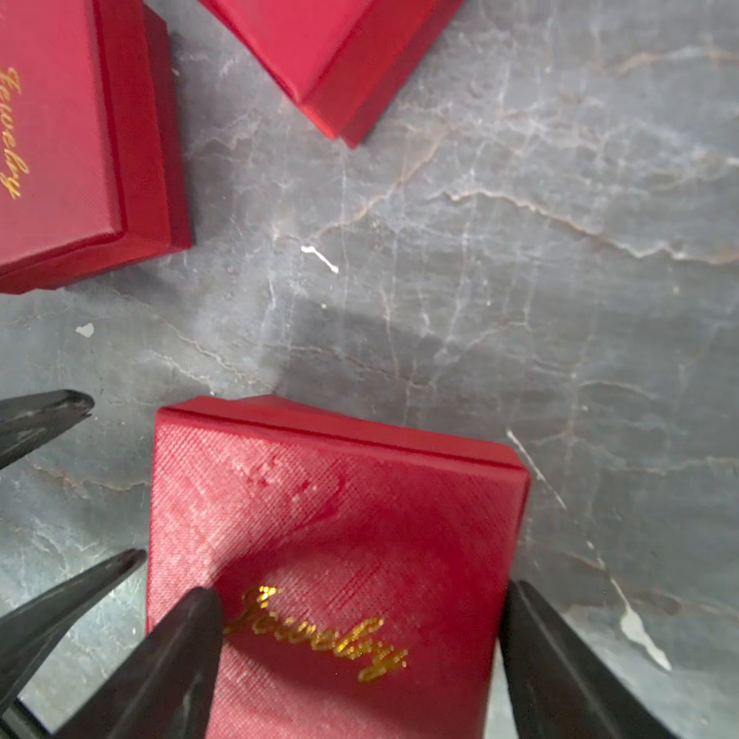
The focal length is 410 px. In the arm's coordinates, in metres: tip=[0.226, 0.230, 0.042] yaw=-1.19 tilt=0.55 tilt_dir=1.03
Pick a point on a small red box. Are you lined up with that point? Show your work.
Small red box: pixel (53, 80)
Going straight down, the gripper lands at: (362, 603)
Gap right in the image ≈ -0.102 m
Gap up in the image ≈ 0.132 m
Image right, in the arm's axes = (cos(yaw), sin(yaw)) = (cos(-1.19), sin(-1.19)) = (0.372, -0.928)
Image up, in the arm's axes = (-sin(yaw), cos(yaw)) = (0.928, 0.372)
Move = gap right × image right + gap up × image up = -0.102 × (0.372, -0.928) + 0.132 × (0.928, 0.372) = (0.085, 0.144) m
Goal = tip + move = (0.226, 0.230) + (0.085, 0.144) = (0.311, 0.374) m
Length of the move = √(0.085² + 0.144²) = 0.167 m
Lined up (within 0.02 m)? 0.167 ≥ 0.02, so no
